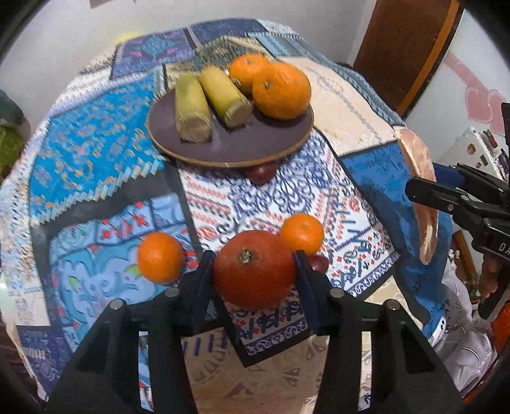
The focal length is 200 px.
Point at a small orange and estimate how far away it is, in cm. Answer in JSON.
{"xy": [302, 231], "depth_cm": 13.5}
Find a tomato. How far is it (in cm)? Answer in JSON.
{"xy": [254, 269], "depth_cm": 9.7}
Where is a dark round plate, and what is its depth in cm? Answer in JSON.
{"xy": [264, 140], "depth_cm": 19.8}
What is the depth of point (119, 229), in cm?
14.5
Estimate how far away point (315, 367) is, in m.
0.10
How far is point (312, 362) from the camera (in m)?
0.10
